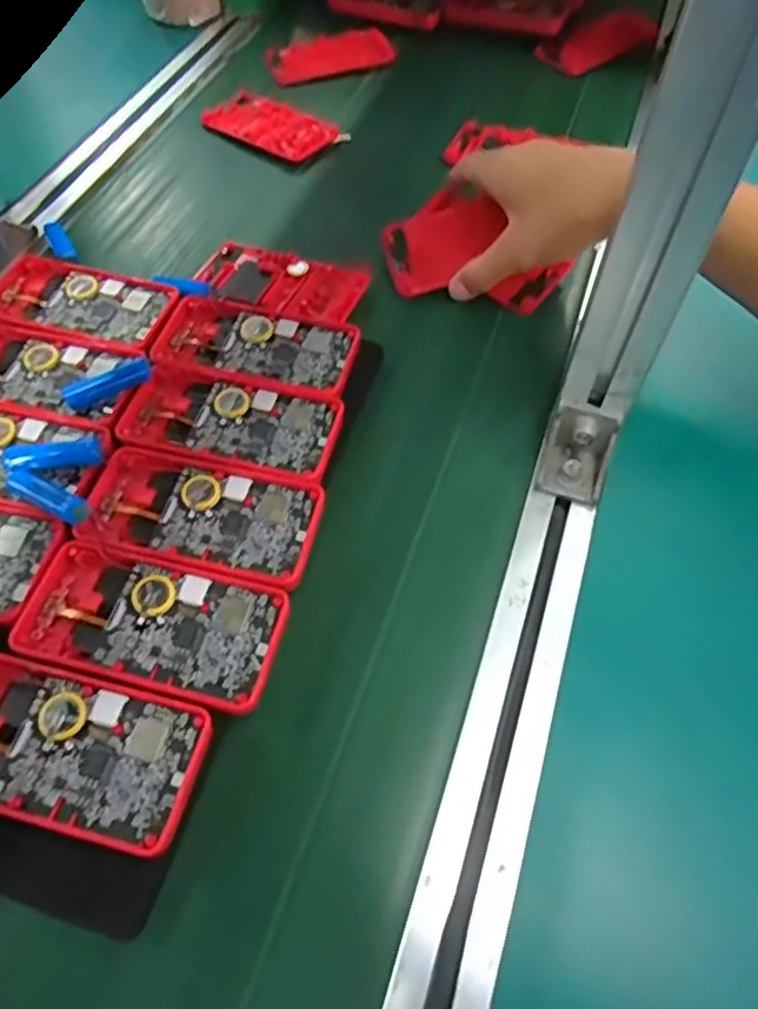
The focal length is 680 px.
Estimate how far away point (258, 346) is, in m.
0.432
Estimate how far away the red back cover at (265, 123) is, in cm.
60.9
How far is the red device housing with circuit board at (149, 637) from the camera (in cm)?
33.3
